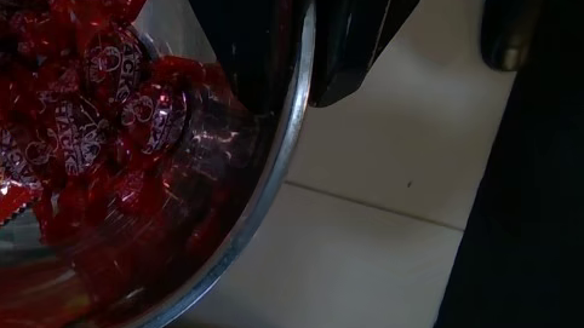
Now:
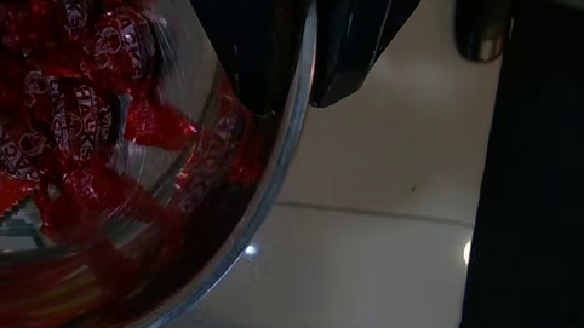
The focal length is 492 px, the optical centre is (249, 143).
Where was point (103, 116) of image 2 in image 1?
moved
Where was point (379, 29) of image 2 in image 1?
on the gripper
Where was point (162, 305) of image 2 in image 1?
on the gripper
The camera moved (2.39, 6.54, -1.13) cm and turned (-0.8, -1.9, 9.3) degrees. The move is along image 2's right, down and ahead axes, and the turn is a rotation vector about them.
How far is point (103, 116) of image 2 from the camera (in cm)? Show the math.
In image 1: it moved, so can't triangulate
Estimated depth ≈ 15.0 cm
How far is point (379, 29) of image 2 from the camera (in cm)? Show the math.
In image 1: it moves with the camera, so can't triangulate
Estimated depth ≈ 7.5 cm
